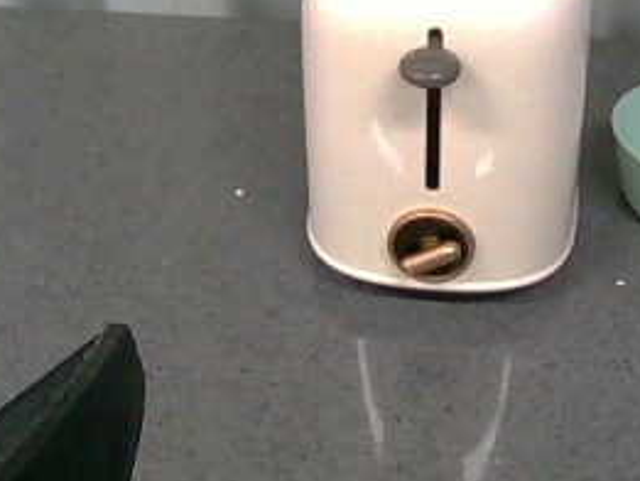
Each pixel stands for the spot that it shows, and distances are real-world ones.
**Question:** distance the spot at x=501, y=165 and the spot at x=410, y=425
Roughly is fine.
**Answer:** 5 inches

**Question:** Tell me the distance from the camera to the spot at x=415, y=376. Roughly is fine.
**Answer:** 17 inches

**Question:** Distance, the spot at x=420, y=204 to the spot at x=628, y=60? Roughly is fine.
**Answer:** 13 inches

**Question:** What distance is the spot at x=420, y=204 from the camera at? Roughly is fine.
**Answer:** 17 inches

**Question:** Between the spot at x=501, y=165 and the spot at x=628, y=60, which is nearer the lens?
**Answer:** the spot at x=501, y=165

**Question:** Is the spot at x=261, y=295 or is the spot at x=410, y=425 the farther one from the camera?
**Answer:** the spot at x=261, y=295

